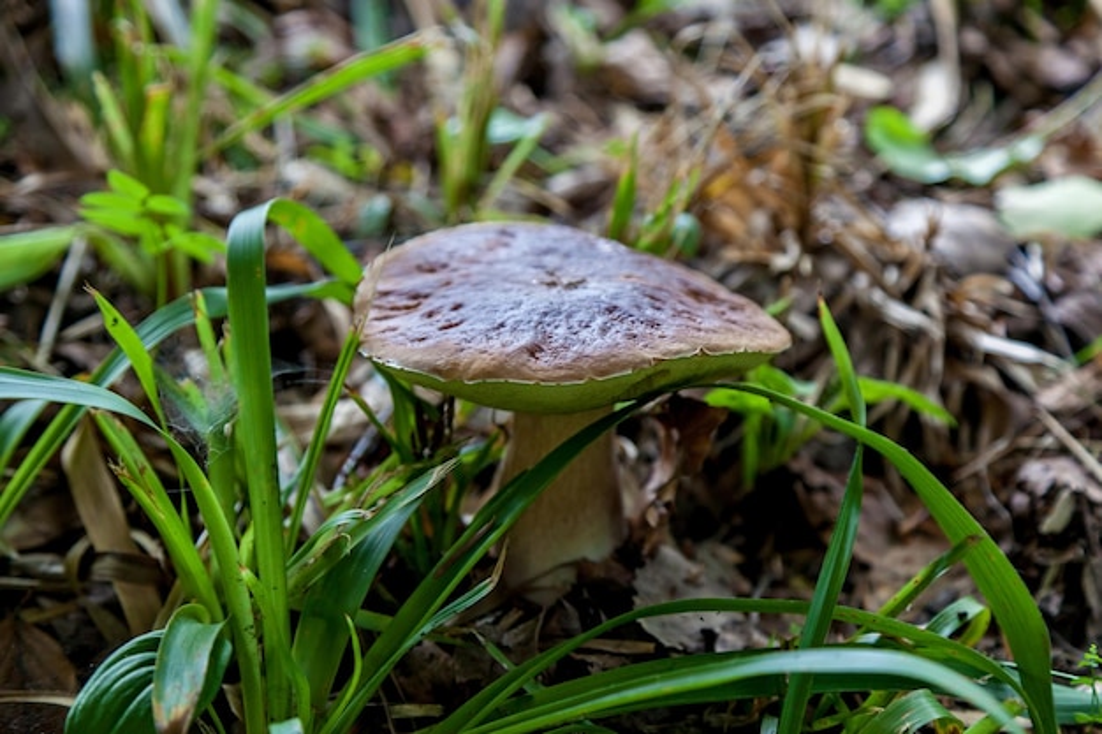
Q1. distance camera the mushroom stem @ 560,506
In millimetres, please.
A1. Its depth is about 403 millimetres.

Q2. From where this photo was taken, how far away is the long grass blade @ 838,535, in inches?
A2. The depth is 13.1 inches.

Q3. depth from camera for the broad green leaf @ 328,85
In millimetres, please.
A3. Around 486 millimetres.

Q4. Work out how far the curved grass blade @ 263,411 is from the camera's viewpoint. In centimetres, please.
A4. 34.0 centimetres.

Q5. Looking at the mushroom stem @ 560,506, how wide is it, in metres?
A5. That'd be about 0.038 metres.

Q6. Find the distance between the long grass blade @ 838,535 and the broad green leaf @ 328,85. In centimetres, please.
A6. roughly 25.9 centimetres

